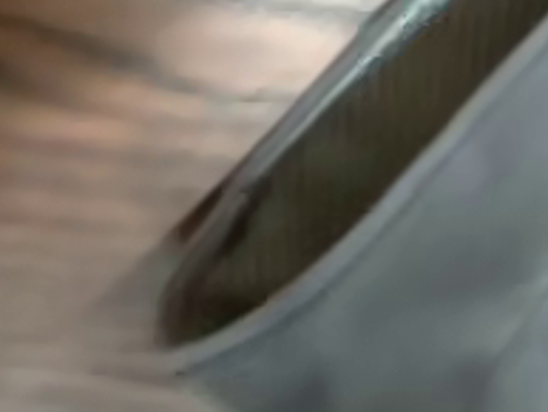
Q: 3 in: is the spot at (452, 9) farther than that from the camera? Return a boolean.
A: true
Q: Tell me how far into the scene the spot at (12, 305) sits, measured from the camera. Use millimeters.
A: 133 mm
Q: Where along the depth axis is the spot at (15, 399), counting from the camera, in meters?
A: 0.137 m
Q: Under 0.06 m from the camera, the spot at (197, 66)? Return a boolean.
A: false
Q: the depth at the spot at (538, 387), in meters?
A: 0.148 m
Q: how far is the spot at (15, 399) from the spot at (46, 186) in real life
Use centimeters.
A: 3.3 cm
